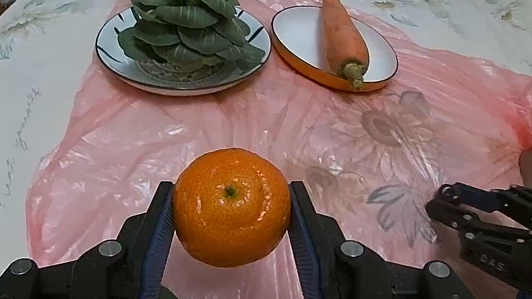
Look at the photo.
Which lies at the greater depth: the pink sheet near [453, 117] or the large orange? That's the pink sheet.
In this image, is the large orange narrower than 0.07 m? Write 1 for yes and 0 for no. 1
